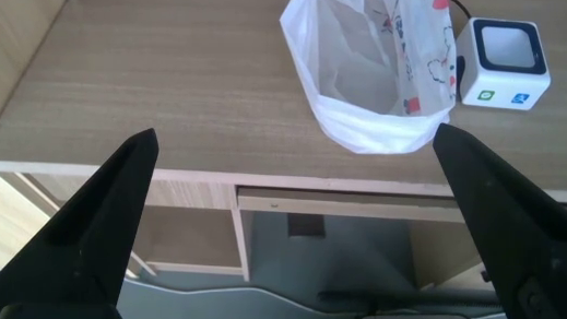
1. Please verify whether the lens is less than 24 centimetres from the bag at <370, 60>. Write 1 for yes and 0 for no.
0
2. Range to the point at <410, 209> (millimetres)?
536 millimetres
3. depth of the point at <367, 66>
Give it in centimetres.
52.6 centimetres
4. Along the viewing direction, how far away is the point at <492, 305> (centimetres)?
106.0 centimetres
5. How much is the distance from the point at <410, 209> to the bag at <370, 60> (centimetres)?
22.1 centimetres
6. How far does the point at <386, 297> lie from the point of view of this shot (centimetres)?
102.9 centimetres
